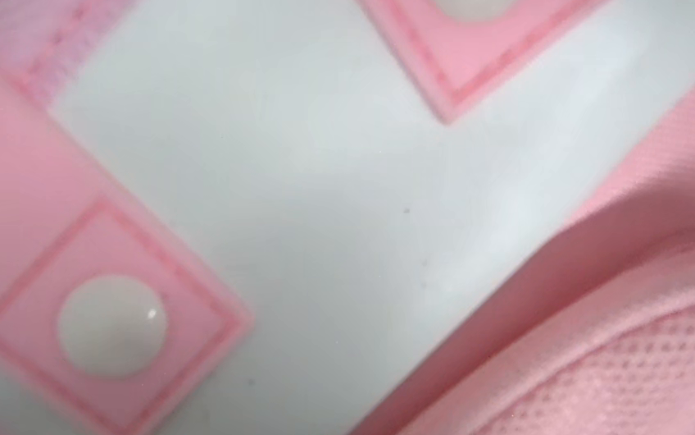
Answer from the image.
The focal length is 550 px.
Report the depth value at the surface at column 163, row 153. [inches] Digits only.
2.6
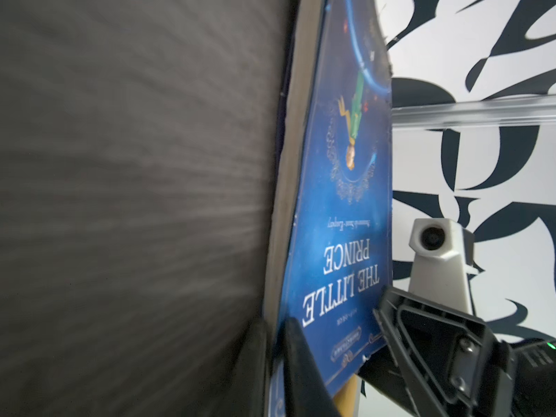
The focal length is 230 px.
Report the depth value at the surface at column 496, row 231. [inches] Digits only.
17.3
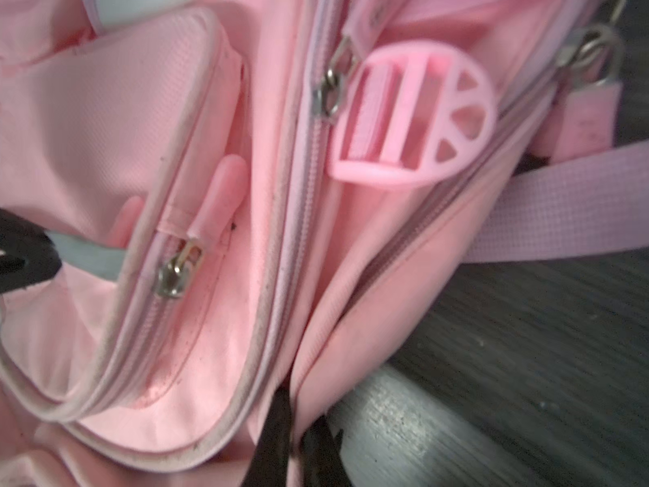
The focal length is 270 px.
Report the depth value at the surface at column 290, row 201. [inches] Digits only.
3.1
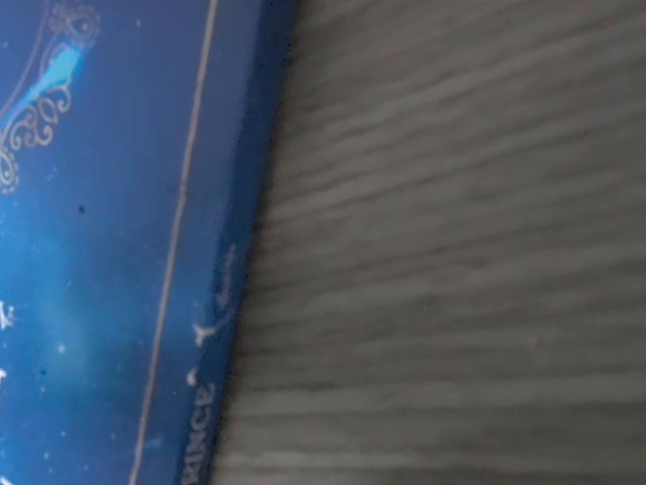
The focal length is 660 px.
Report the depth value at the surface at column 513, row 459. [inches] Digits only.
3.6
